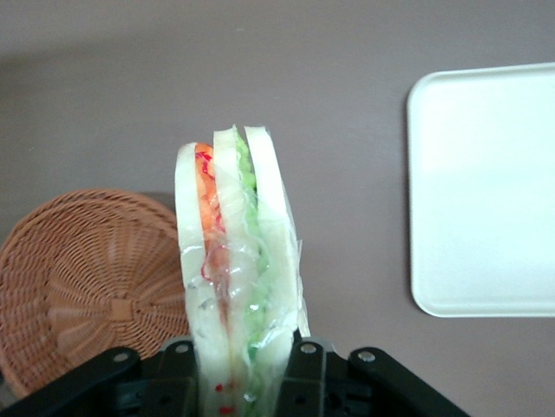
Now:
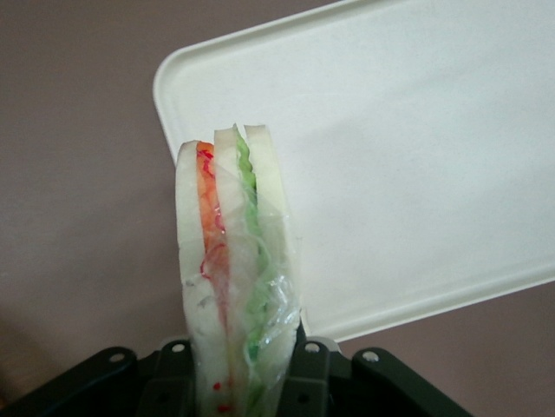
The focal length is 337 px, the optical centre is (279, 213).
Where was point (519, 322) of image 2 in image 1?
out of view
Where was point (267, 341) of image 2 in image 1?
moved
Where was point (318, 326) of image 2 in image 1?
[479, 301]
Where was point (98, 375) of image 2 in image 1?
on the gripper
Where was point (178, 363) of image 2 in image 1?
on the gripper
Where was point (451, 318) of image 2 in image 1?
out of view
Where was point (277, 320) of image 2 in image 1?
moved
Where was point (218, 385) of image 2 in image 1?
moved
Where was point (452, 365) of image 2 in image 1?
out of view
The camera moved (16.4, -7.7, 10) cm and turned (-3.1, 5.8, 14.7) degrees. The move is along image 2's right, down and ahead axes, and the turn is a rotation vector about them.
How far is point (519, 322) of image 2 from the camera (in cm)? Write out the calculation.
Same point in image 1: out of view, so can't triangulate
Depth by eye ≈ 30.4 cm
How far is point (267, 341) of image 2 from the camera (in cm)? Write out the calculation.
Same point in image 1: it moved, so can't triangulate
Depth by eye ≈ 11.5 cm
